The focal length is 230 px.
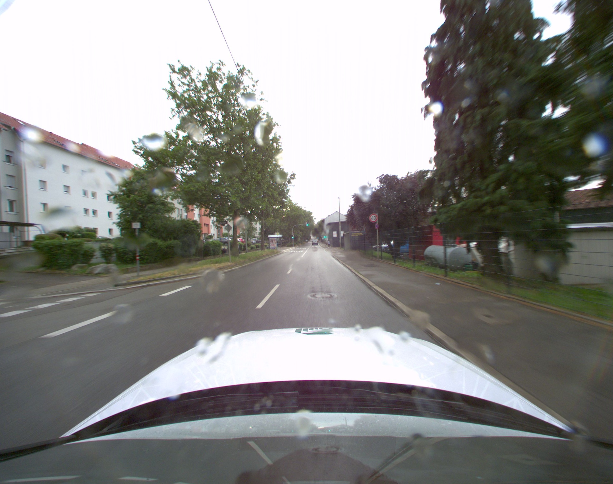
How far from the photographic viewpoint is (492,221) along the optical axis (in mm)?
6634

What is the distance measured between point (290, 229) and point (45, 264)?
54238mm

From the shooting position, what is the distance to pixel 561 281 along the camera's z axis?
7.91 meters

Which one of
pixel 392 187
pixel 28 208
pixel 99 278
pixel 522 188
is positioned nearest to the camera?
pixel 522 188

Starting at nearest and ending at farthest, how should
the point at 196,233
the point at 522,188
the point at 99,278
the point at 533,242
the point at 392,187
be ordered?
the point at 522,188 → the point at 533,242 → the point at 99,278 → the point at 392,187 → the point at 196,233

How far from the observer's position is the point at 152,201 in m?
22.2

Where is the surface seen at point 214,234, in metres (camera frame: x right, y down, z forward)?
(-31.44, -2.09, 74.74)

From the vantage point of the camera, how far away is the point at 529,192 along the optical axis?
21.4 feet

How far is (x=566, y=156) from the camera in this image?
14.0ft

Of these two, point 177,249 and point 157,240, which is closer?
point 157,240

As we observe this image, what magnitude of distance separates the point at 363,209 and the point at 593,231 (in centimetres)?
1072

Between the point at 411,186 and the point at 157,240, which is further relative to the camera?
the point at 157,240

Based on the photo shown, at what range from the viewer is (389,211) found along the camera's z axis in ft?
53.9

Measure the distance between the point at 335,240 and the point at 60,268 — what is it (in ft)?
147

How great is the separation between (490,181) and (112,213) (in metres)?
48.1

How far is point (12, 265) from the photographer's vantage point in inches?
531

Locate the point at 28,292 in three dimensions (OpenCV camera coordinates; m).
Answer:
(-10.91, 1.98, 8.86)

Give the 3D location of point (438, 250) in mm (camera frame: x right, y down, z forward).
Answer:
(7097, 527, 12760)

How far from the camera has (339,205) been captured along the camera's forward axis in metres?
38.2

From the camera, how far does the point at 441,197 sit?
8957 millimetres

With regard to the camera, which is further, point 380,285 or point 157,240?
point 157,240

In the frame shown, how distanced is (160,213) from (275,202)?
11.6m

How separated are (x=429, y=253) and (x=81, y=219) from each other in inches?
1708
